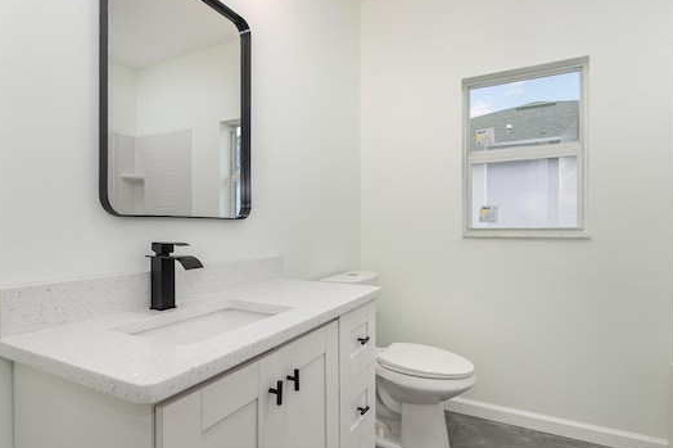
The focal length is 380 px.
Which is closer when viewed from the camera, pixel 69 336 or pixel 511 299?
pixel 69 336

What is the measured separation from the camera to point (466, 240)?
2.29 meters

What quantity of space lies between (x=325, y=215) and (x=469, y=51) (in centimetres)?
130

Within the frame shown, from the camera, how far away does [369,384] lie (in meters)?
1.48

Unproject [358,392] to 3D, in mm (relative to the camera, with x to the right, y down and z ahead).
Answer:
(81, 610, 1393)

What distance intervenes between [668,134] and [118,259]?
2422 millimetres

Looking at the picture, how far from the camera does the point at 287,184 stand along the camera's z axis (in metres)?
1.87

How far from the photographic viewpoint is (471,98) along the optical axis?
7.75ft

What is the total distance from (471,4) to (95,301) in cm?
245

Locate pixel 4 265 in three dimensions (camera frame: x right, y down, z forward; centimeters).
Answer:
(-78, 10, 87)

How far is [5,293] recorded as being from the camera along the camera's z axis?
85 cm

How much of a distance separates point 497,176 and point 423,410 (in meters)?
1.39

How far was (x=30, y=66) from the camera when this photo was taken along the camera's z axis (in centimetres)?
91

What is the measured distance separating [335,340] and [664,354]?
5.70ft

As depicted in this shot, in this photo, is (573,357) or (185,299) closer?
(185,299)

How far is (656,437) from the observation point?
1.89m

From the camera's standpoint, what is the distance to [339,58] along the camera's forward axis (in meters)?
2.35

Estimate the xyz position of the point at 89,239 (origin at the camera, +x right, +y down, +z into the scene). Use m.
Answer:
(-0.69, 0.04, 1.04)

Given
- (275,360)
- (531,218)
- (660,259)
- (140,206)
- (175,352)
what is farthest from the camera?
(531,218)

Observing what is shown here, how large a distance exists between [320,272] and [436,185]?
35.8 inches

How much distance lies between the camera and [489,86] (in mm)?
2324

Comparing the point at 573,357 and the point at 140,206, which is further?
the point at 573,357

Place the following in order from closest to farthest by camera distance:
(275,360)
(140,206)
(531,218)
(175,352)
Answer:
1. (175,352)
2. (275,360)
3. (140,206)
4. (531,218)
